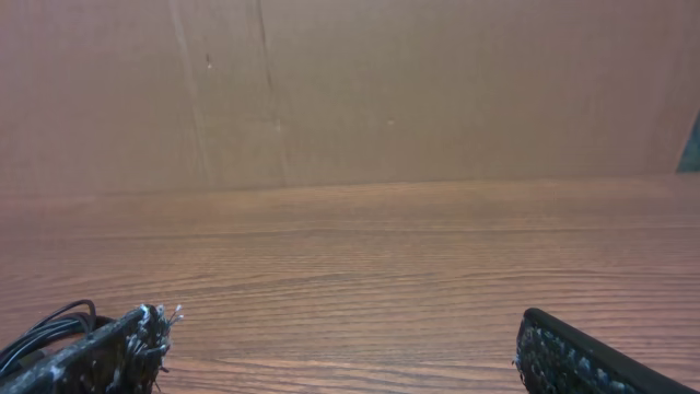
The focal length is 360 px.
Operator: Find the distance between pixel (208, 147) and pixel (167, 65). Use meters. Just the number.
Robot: 0.148
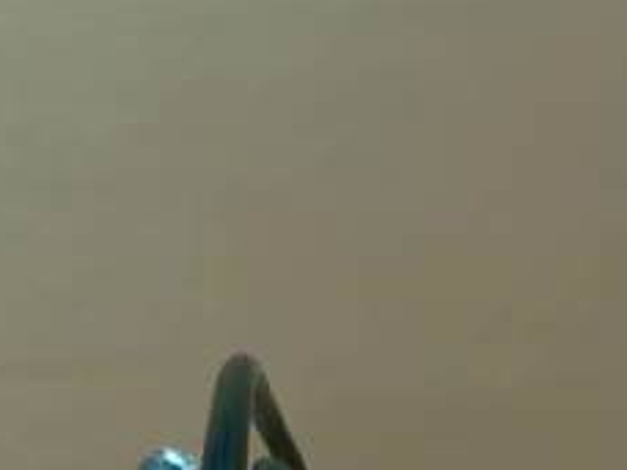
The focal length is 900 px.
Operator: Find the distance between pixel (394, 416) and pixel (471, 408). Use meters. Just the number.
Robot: 0.048
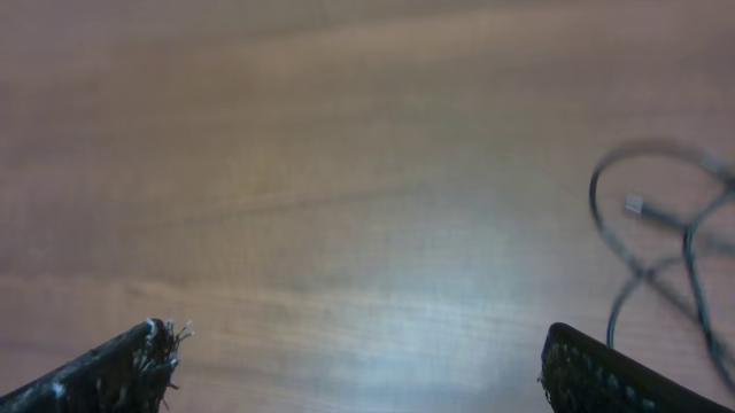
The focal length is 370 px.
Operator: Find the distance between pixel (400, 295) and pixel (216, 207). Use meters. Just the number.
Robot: 0.237
